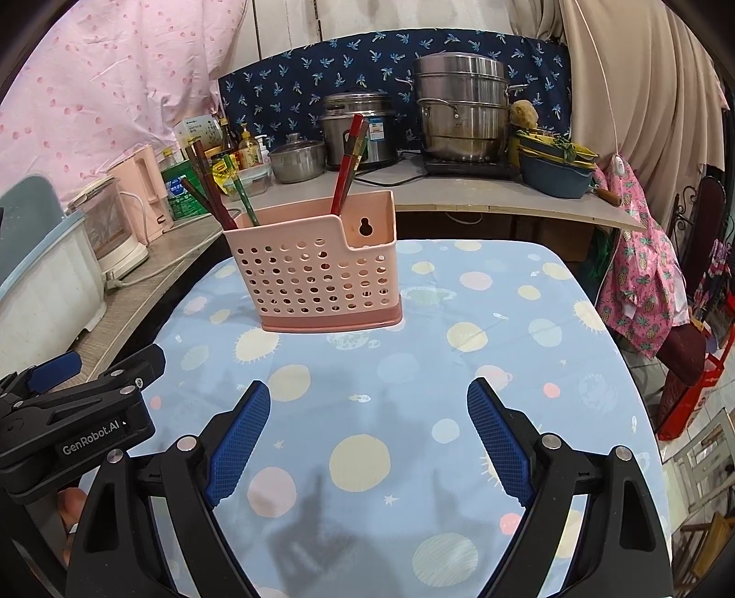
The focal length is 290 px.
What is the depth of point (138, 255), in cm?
44.3
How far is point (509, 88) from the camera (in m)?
0.54
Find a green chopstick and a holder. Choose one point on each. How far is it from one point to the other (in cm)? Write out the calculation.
Green chopstick: pixel (235, 183), depth ~ 29.3 cm
Holder: pixel (315, 271), depth ~ 29.4 cm
Difference across the image ~ 15.3 cm
Depth difference = 29.4 - 29.3 = 0.1 cm
Total distance = sqrt(difference across the image**2 + depth difference**2) = sqrt(15.3**2 + 0.1**2) = 15.3 cm
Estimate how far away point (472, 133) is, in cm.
60.8
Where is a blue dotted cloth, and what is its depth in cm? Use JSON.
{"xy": [368, 489], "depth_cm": 19.7}
